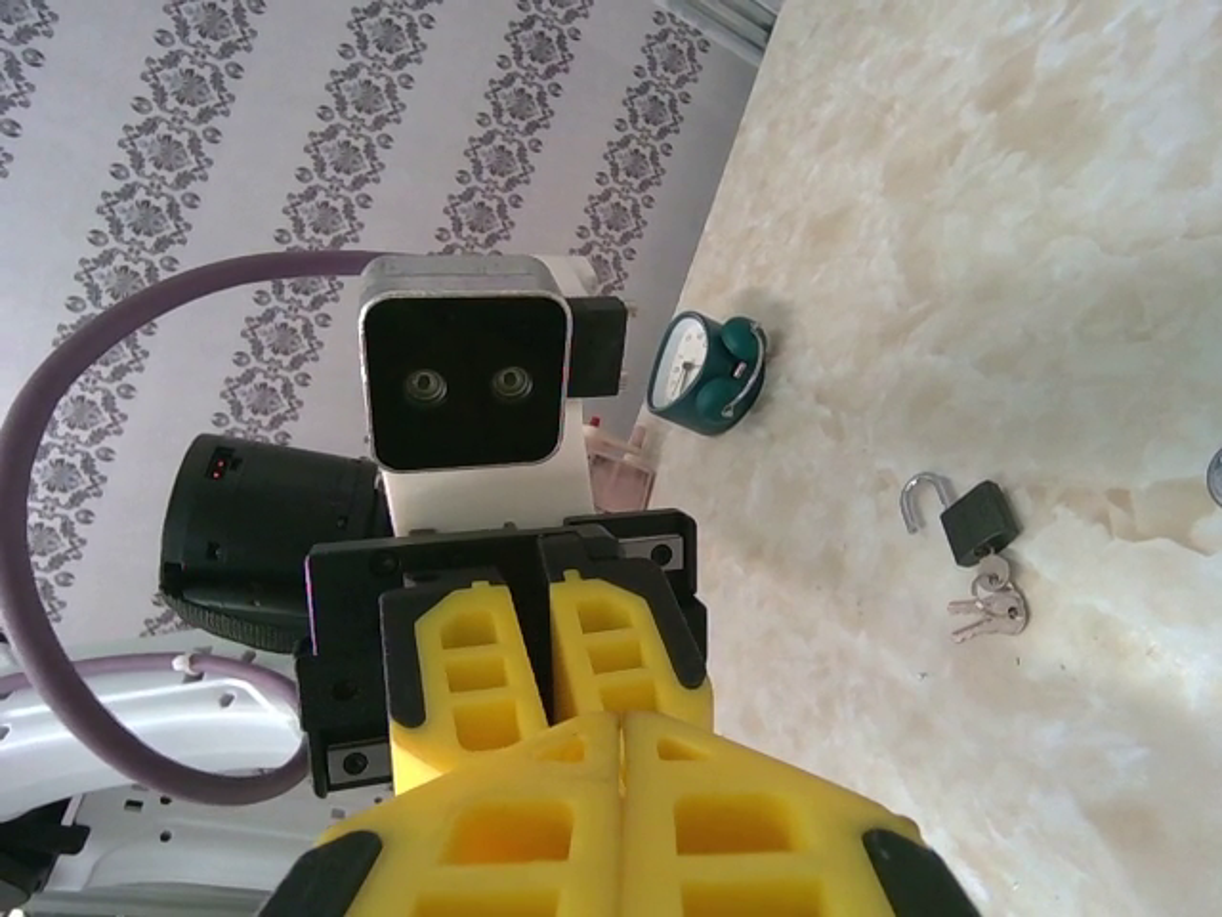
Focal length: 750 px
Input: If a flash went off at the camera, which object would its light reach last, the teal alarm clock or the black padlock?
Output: the teal alarm clock
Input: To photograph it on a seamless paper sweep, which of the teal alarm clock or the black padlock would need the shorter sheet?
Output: the black padlock
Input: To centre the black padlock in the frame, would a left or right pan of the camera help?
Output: right
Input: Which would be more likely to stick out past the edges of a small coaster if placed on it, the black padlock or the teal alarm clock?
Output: the teal alarm clock
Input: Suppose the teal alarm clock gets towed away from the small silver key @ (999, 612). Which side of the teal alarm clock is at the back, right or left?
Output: right
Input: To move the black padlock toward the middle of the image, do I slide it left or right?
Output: left
